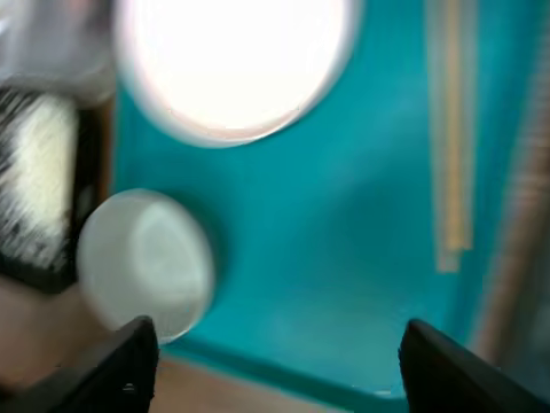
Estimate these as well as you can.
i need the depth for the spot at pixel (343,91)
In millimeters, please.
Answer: 269 millimeters
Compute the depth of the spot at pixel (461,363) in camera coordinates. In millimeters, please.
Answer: 70 millimeters
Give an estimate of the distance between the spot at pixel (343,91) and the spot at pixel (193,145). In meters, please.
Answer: 0.132 meters
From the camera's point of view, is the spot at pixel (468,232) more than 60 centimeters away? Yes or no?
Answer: no
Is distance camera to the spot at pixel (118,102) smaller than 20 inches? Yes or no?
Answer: yes
